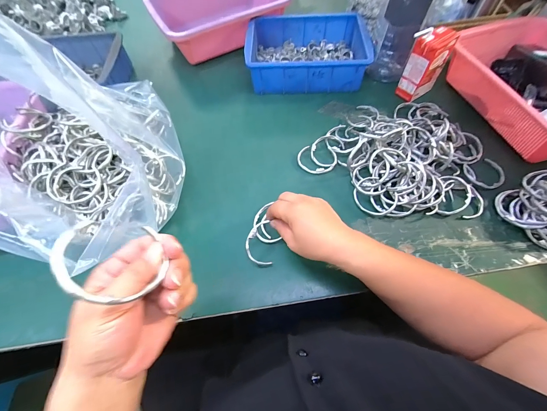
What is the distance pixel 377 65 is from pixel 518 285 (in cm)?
118.3

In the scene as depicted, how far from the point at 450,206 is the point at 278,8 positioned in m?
0.532

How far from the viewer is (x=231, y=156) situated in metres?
0.454

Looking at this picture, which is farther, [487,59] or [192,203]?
[487,59]

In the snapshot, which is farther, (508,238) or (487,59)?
(487,59)

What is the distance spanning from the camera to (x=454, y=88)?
0.492 meters

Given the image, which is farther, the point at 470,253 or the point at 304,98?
the point at 304,98

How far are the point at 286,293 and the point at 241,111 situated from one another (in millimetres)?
355

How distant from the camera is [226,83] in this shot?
555mm

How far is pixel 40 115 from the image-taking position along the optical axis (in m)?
0.411

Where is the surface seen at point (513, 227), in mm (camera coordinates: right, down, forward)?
(349, 31, 364)

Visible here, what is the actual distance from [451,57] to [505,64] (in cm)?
10.7

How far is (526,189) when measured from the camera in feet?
1.201

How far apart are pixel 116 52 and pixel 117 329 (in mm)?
566

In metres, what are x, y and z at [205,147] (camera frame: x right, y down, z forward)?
(-0.124, -0.107, 0.458)

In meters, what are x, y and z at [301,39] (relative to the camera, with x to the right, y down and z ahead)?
(0.065, -0.383, 0.577)

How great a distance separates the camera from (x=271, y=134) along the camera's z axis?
0.468 m

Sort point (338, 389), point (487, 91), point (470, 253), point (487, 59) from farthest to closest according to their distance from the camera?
1. point (487, 59)
2. point (487, 91)
3. point (470, 253)
4. point (338, 389)

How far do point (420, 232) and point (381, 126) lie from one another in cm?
18.7

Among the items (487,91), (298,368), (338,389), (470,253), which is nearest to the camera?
(338,389)

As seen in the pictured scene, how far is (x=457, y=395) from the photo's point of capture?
0.174m

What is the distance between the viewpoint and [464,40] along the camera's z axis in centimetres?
47.8

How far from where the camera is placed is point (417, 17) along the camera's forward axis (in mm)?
442
